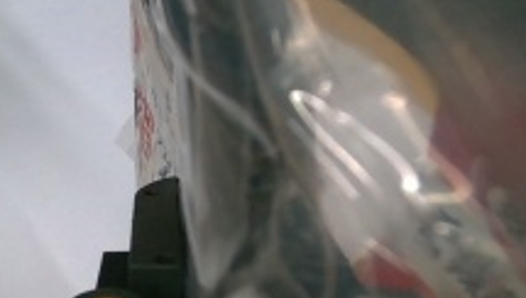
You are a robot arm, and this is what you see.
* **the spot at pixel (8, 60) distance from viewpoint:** 19.2 inches
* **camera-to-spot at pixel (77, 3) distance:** 21.7 inches
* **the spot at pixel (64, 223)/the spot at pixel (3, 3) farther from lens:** The spot at pixel (3, 3)
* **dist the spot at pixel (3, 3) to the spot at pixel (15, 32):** 2.0 inches
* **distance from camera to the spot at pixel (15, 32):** 20.1 inches
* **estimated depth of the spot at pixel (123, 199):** 16.4 inches
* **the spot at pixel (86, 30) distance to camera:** 20.8 inches
